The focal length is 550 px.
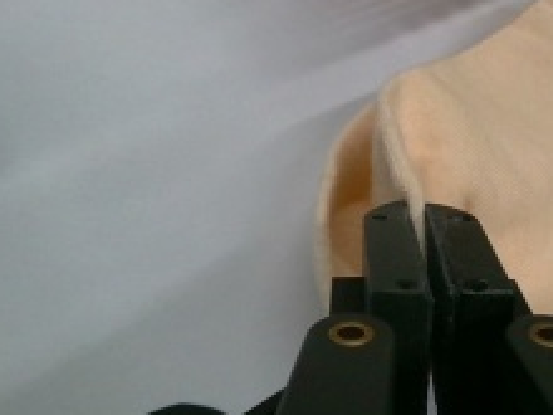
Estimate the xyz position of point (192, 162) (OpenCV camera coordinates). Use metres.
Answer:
(-0.022, -0.012, 0.151)

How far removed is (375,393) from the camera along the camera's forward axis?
58 millimetres

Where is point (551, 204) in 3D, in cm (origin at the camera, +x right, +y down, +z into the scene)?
(7.3, -0.1, 13.5)

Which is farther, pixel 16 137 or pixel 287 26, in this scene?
pixel 287 26

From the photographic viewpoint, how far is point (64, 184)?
14.2 centimetres

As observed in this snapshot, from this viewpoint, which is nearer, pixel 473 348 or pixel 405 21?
pixel 473 348

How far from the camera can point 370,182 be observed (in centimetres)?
14.0

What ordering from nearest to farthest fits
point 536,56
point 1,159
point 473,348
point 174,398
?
1. point 473,348
2. point 174,398
3. point 1,159
4. point 536,56

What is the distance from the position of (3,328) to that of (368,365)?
0.292 feet

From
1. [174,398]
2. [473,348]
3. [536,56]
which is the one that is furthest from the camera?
[536,56]

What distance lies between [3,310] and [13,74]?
0.224ft

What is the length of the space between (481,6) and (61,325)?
0.187m

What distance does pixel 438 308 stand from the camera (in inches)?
3.10

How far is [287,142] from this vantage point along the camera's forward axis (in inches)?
6.29

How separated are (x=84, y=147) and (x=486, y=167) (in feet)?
0.331

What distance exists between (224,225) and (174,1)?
84mm

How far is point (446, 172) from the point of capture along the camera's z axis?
0.387 ft

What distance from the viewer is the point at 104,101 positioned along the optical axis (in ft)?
0.520

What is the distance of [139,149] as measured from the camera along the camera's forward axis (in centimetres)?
15.1

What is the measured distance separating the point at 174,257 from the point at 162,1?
0.092m

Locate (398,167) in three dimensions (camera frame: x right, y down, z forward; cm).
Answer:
(2.6, -0.8, 11.3)

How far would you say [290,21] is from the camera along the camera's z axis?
0.189m

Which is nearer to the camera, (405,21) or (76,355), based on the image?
(76,355)
